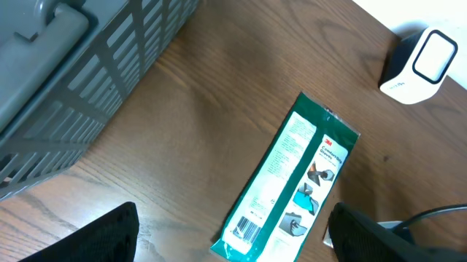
> Horizontal and vertical move so the jaws point at the package at 271,218, in mm?
About 58 mm right and 215 mm down.
> What is the fingertip distance to the barcode at 246,229, in mm?
I'd put it at 290 mm.
